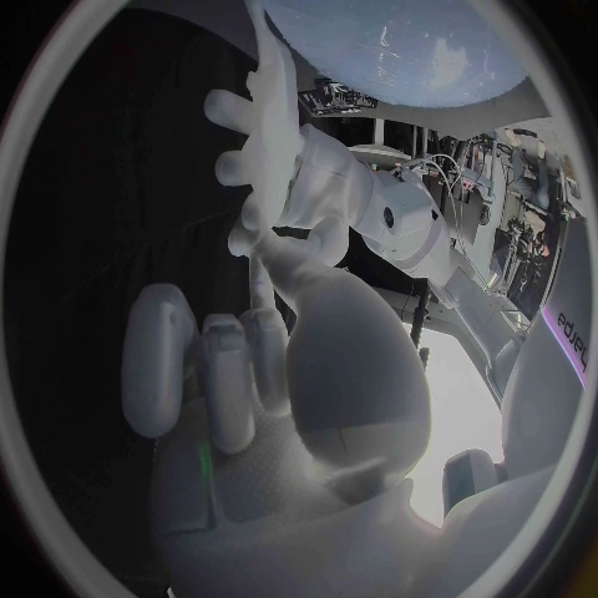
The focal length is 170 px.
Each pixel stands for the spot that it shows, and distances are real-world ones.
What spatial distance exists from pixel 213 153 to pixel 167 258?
332 mm

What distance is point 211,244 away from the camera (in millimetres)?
580

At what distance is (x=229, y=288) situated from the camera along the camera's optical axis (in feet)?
2.405

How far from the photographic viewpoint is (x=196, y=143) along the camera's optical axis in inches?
15.51

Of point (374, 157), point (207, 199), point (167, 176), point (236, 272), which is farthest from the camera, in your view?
point (374, 157)

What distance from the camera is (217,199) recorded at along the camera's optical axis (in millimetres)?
553

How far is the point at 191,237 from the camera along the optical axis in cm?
48.8

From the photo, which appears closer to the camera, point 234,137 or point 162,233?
point 162,233

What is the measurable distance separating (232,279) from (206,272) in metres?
0.161

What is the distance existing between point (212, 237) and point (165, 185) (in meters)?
0.245

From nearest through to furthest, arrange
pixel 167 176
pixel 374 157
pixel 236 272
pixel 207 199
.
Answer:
pixel 167 176
pixel 207 199
pixel 236 272
pixel 374 157

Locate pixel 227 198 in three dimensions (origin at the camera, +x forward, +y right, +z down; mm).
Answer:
(597, -269, -323)

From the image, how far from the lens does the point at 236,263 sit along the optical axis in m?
0.740

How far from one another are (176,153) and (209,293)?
0.426m

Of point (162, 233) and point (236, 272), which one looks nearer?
point (162, 233)

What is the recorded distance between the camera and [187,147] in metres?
0.372

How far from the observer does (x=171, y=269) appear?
44.2 cm

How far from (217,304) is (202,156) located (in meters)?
0.471

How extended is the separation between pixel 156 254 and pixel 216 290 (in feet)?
0.962

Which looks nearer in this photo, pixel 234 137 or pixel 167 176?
pixel 167 176

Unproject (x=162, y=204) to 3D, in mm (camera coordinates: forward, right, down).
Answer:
(364, -378, -216)

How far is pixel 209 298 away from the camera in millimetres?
631

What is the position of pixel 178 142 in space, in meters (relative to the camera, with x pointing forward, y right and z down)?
(0.341, -0.340, -0.369)
